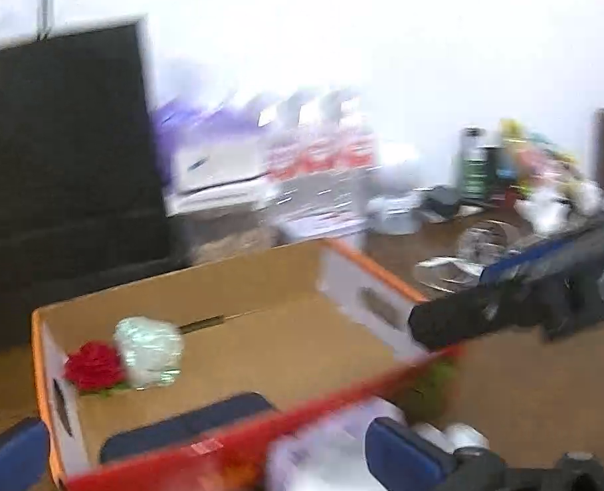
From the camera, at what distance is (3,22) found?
44.9 centimetres

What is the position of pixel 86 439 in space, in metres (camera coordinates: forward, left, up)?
(0.361, 0.176, -0.161)

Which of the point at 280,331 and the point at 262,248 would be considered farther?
the point at 262,248

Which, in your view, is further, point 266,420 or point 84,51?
point 84,51

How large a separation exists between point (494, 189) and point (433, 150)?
13.8 cm

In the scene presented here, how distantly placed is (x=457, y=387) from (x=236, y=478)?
0.229 metres

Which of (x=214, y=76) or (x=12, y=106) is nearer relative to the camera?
(x=12, y=106)

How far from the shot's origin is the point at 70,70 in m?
0.426

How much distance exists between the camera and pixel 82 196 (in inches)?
18.63

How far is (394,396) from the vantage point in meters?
0.367

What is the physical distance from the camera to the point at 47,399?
1.026 feet

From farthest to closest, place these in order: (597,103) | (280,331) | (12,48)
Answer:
(597,103) → (280,331) → (12,48)

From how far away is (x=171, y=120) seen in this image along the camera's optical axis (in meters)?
0.458

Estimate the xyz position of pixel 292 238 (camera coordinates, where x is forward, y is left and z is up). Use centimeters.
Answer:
(59.5, 1.2, 0.8)

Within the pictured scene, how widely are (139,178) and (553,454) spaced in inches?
18.72

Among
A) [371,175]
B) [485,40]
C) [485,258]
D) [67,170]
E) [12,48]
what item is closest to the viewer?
[12,48]

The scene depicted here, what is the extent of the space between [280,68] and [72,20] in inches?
10.86

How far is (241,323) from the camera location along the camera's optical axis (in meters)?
0.526

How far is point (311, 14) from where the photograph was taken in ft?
2.086

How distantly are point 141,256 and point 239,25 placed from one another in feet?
1.053

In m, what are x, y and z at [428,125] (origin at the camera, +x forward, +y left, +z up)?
(0.800, -0.216, 0.202)

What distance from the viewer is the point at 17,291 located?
464mm

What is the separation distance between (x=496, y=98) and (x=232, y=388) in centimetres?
73.6
